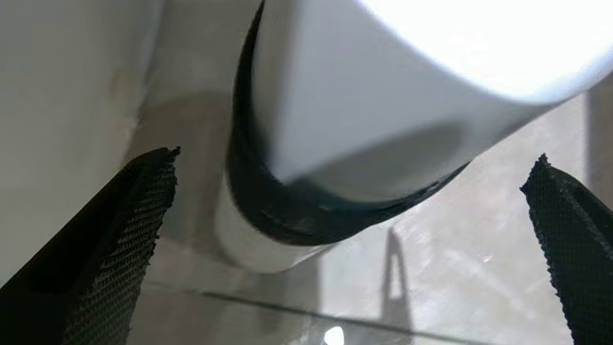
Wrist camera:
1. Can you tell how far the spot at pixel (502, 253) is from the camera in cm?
29.9 centimeters
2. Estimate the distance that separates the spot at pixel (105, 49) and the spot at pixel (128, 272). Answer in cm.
18.6 centimeters
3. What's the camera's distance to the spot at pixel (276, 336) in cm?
25.9 centimeters
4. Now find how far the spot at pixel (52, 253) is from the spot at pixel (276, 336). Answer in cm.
19.5 centimeters
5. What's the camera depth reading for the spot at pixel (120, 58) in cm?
26.0 centimeters
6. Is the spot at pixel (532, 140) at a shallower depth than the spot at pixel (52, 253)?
no
